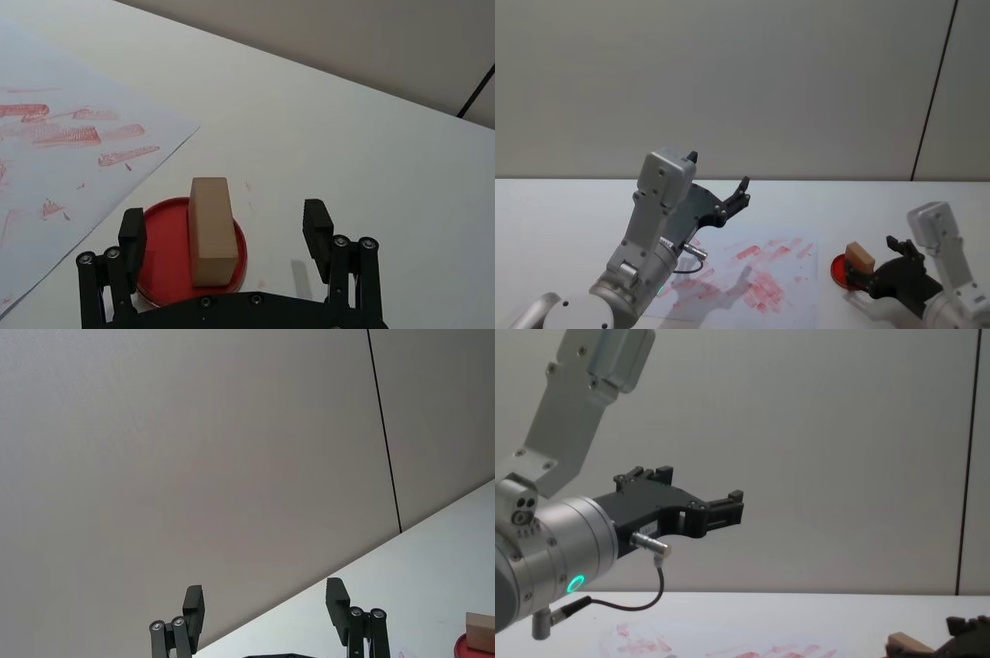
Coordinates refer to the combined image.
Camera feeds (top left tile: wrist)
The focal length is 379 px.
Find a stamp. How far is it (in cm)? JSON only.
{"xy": [213, 231], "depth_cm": 17.8}
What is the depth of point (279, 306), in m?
0.107
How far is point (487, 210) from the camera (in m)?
0.276
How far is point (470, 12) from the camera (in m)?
0.314
